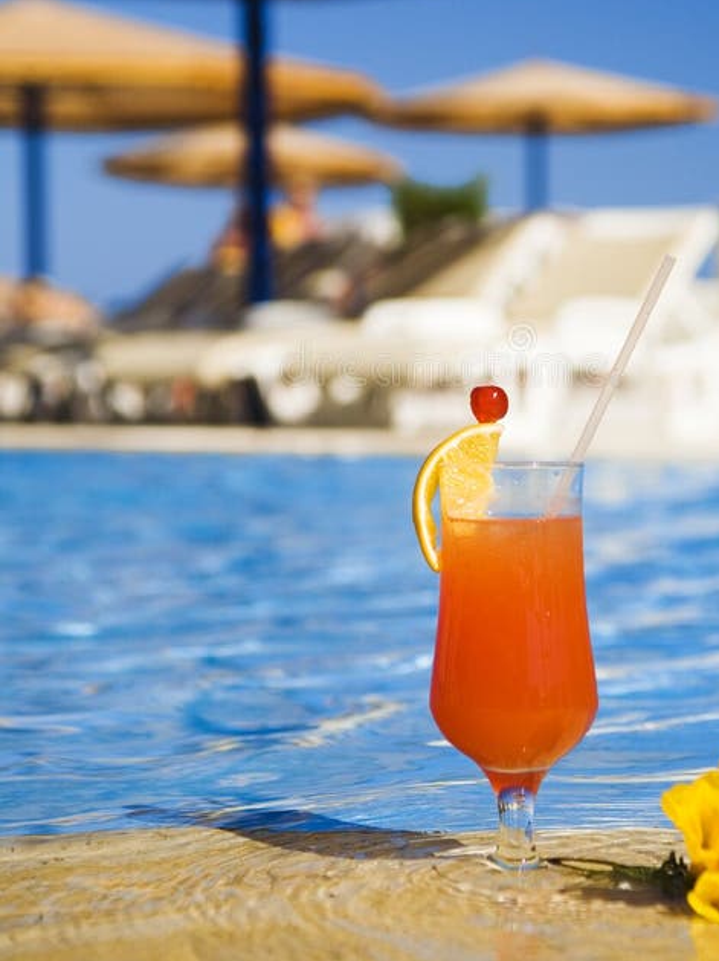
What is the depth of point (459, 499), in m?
1.80
